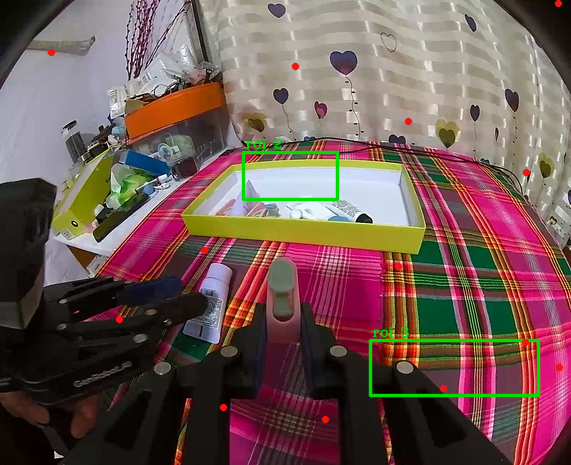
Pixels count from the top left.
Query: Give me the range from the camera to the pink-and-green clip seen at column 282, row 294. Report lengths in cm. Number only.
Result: 11.8
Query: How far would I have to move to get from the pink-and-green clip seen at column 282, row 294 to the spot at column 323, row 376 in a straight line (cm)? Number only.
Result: 5.5
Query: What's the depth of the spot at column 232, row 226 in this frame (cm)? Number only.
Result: 24.5
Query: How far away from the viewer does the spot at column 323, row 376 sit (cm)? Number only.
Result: 7.1
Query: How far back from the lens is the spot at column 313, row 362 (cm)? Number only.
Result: 7.6
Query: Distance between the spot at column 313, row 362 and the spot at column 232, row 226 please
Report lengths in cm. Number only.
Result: 19.6
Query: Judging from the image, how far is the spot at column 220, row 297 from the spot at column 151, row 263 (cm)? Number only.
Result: 14.6
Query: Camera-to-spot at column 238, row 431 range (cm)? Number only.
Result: 10.8
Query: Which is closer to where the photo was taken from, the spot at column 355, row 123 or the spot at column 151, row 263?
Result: spot at column 151, row 263
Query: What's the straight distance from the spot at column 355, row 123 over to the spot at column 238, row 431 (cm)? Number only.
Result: 60.5
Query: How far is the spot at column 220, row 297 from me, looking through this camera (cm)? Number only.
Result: 18.3
